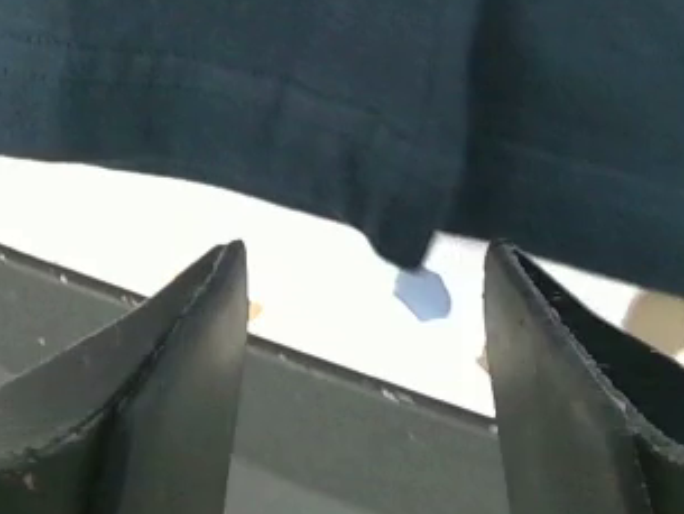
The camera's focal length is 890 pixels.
Point <501, 297> lies at roughly 13.3 cm from the camera.
When point <604, 470> and point <514, 57> are compared by distance to the camera, the closer is point <604, 470>.
The real-world distance between point <427, 162> and point <153, 52> is approximately 6.1 cm.
The photo places point <153, 52> at a depth of 18.0 cm.
